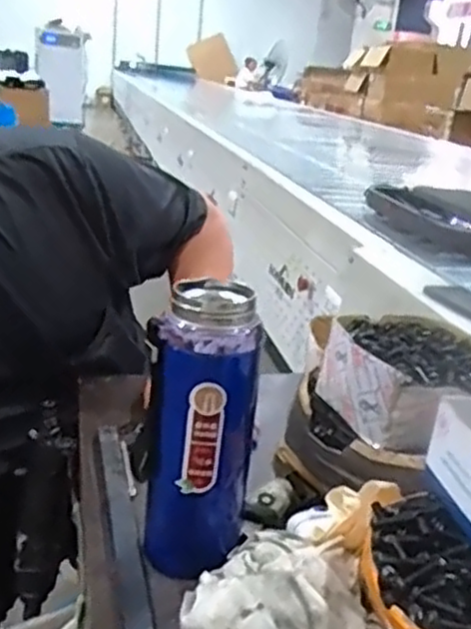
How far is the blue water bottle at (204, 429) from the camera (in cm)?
55.4
